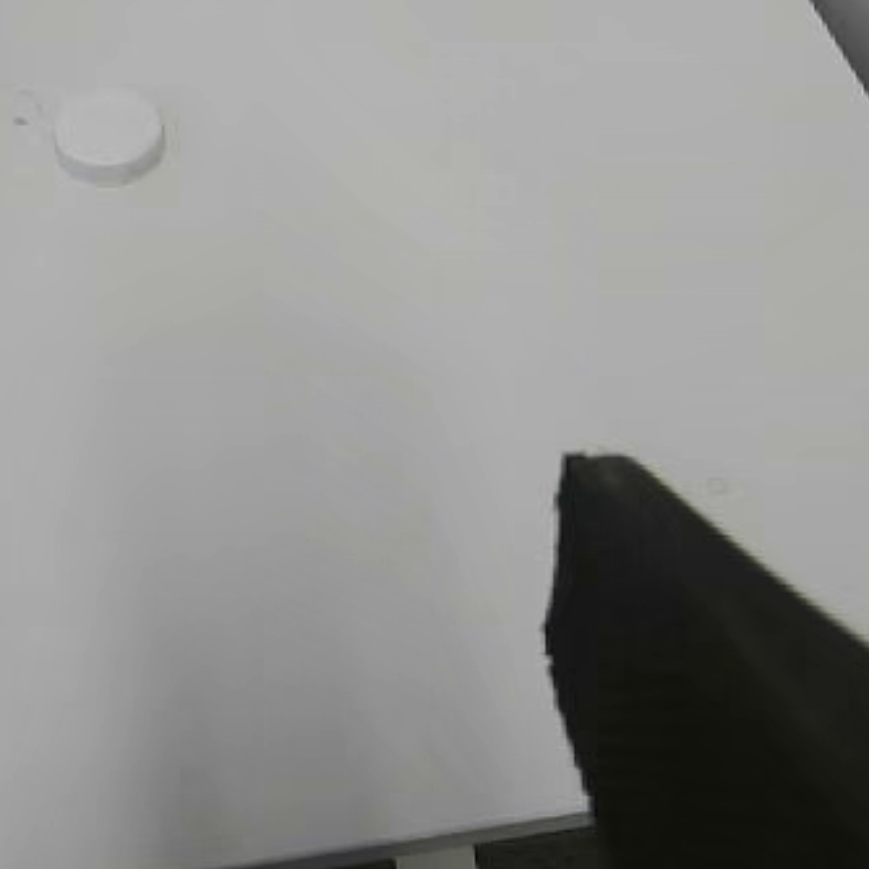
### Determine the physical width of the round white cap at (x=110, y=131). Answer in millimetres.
39 mm

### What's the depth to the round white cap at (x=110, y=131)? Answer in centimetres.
47 cm

